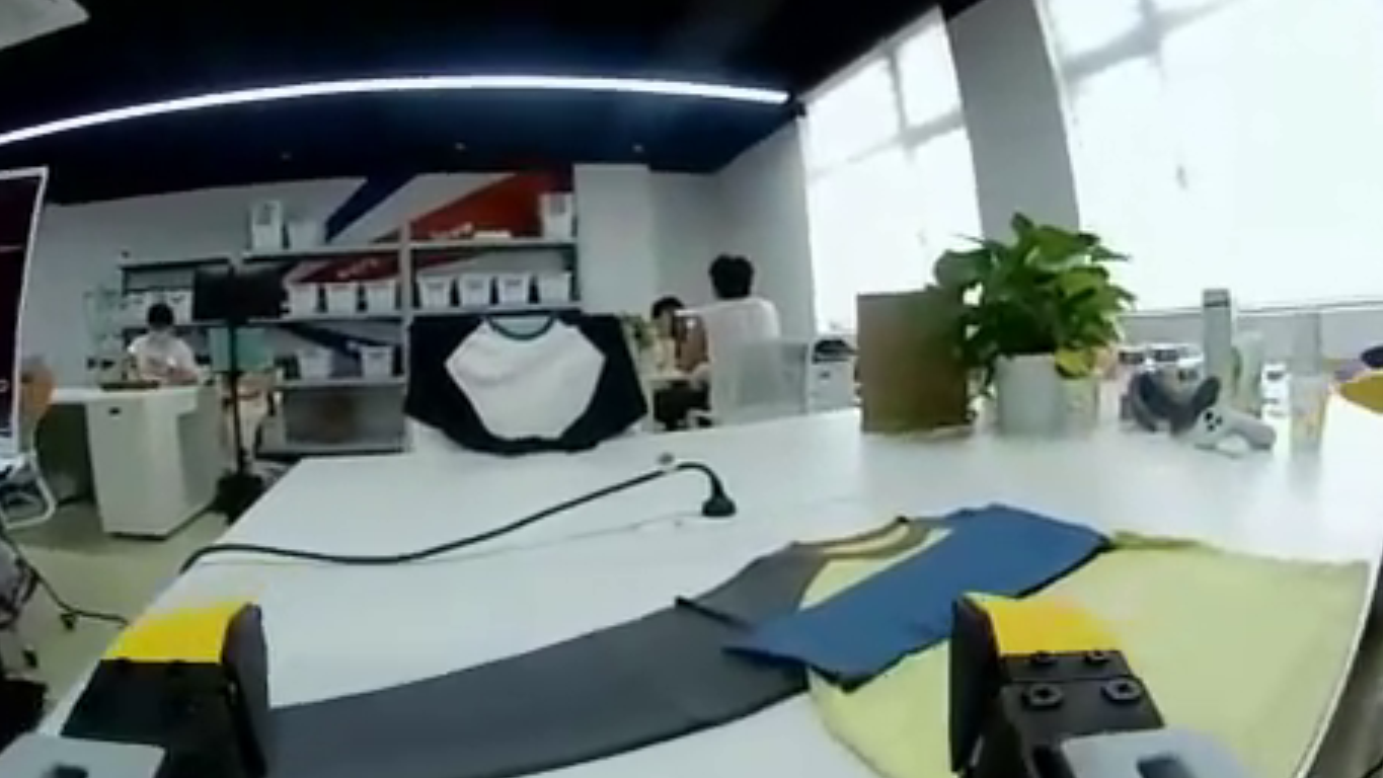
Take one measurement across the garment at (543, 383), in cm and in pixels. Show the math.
True size ≈ 46.3 cm
Endpoints: (408, 387), (639, 381)
Apparent size = sqrt((639 - 408)^2 + (387 - 381)^2) = 231 px
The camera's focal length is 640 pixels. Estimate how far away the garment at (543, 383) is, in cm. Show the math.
Depth = focal length * true size / apparent size = 640 * 46.3 / 231 = 128.3 cm
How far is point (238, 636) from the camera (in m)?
0.087
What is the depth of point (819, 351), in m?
3.477
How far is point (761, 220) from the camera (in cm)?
528.4
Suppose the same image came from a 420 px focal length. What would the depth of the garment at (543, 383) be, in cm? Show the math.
Depth = focal length * true size / apparent size = 420 * 46.3 / 231 = 84.2 cm
